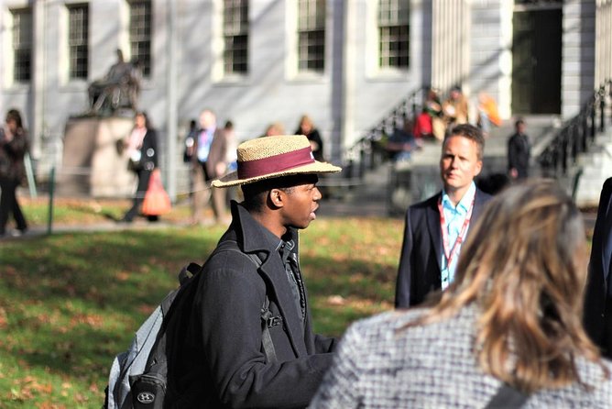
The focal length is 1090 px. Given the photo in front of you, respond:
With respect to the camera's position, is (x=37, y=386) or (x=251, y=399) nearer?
(x=251, y=399)

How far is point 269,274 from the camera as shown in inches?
148

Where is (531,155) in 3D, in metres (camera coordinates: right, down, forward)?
(4.90, -1.06, 23.62)

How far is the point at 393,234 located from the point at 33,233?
19.0ft

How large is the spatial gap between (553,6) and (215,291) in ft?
79.5

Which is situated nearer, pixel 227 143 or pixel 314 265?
pixel 314 265

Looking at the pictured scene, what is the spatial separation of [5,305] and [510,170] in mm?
11516

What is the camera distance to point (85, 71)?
3519 cm

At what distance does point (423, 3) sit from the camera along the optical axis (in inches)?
1098

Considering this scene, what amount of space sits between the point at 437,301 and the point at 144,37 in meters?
31.7

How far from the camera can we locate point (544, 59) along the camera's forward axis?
2675 cm

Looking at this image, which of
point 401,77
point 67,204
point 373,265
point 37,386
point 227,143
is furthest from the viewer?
point 401,77

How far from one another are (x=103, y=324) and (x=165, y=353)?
7.70m

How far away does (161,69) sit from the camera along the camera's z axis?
1284 inches

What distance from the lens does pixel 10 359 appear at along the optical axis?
9.53 m

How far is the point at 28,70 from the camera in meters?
36.5

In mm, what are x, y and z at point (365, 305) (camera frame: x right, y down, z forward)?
(660, 1130, 12164)

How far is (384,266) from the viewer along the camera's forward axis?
14.8m

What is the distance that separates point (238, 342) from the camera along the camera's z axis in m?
3.54

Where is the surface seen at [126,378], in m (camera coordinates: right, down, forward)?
(-0.62, 0.60, 3.78)

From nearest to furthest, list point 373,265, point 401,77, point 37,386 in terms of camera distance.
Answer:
1. point 37,386
2. point 373,265
3. point 401,77

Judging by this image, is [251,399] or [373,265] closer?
[251,399]

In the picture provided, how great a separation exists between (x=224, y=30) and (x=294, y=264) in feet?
92.6
